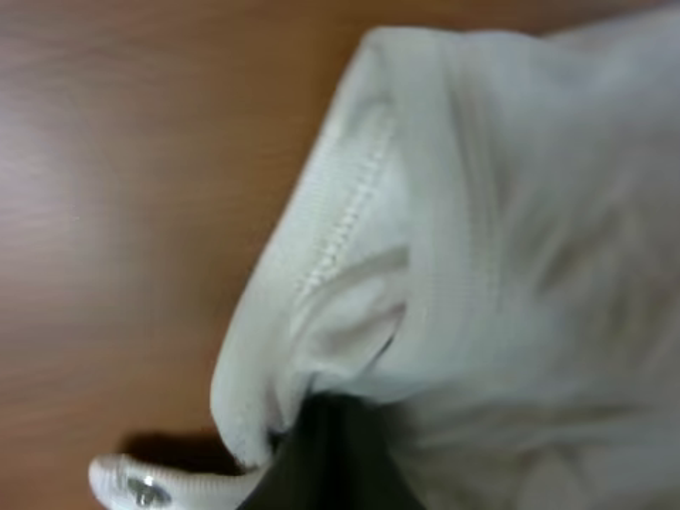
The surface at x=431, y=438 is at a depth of 107 millimetres.
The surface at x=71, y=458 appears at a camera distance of 97 millimetres.
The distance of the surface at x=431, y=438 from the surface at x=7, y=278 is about 96 millimetres.
